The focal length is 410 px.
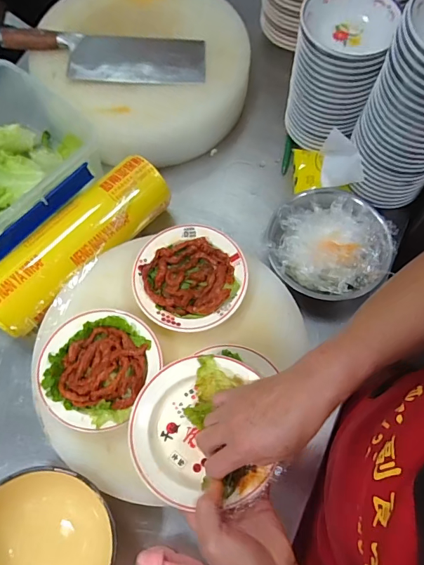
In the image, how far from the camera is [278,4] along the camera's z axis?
842 mm

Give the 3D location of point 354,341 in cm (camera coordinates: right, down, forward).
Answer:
(12.5, 5.3, 34.9)

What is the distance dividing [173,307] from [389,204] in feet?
1.292

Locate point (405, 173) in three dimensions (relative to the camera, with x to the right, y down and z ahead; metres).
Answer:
(0.288, -0.158, 0.614)

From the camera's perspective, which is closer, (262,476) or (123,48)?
(262,476)

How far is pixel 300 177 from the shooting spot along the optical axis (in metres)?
0.710

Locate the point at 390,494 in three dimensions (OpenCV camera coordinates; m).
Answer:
(0.137, 0.163, 0.290)

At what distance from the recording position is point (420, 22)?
499 millimetres

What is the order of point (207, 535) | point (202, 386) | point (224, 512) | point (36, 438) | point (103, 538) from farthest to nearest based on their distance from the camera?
point (36, 438) → point (103, 538) → point (202, 386) → point (224, 512) → point (207, 535)

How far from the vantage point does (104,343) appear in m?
0.529

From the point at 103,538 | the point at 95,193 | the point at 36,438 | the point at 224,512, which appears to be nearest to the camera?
the point at 224,512

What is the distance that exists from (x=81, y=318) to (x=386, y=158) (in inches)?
19.42

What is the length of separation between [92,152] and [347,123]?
15.84 inches

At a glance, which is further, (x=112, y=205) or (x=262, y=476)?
(x=112, y=205)

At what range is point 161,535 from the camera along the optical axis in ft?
1.674

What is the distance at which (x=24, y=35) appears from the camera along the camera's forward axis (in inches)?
29.01

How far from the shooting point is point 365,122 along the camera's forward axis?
0.615 m

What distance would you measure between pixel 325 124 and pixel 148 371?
0.490m

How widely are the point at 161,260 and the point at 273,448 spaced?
32.0cm

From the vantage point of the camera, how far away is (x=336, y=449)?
0.453m

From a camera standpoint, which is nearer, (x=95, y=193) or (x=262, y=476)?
(x=262, y=476)

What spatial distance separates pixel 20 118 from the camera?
76.0 centimetres

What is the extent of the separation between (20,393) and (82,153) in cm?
36.8
